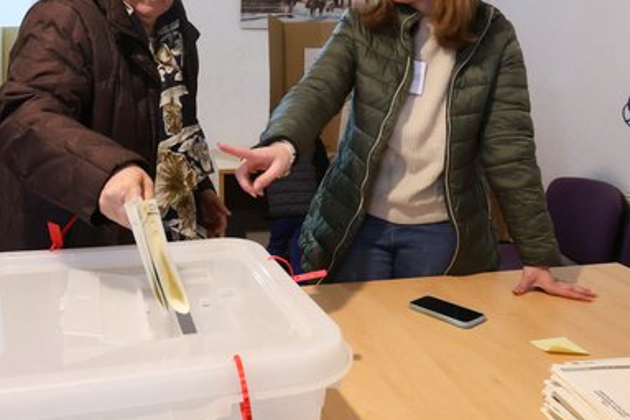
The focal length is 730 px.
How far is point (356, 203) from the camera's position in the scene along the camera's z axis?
1650 millimetres

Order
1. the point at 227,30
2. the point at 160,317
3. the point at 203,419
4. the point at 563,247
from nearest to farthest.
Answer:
the point at 203,419
the point at 160,317
the point at 563,247
the point at 227,30

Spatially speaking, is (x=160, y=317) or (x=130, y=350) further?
(x=160, y=317)

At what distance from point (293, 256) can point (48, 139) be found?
1573mm

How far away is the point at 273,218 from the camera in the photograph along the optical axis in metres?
2.82

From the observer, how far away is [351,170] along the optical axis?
166 cm

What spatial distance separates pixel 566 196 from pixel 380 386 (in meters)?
2.15

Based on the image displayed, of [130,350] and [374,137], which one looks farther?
[374,137]

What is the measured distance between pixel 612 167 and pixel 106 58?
224 centimetres

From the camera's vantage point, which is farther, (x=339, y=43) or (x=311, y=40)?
(x=311, y=40)

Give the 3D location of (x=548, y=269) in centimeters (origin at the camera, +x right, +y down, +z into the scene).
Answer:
(49, 12, 156)

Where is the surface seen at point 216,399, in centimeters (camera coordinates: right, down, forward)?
(-9, 17, 64)

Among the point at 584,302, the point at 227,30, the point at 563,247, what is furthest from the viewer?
the point at 227,30

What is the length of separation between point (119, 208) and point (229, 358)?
0.36 m

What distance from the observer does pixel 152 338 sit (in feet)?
2.84

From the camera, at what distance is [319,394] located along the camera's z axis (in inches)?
27.8

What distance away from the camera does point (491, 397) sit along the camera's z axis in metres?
1.06

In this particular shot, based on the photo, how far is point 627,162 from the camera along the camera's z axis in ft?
9.24

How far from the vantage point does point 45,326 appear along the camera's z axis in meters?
0.85

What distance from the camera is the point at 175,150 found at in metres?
1.44

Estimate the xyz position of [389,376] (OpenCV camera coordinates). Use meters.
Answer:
(0.11, 0.25, 1.12)

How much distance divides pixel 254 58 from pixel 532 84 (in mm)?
1488
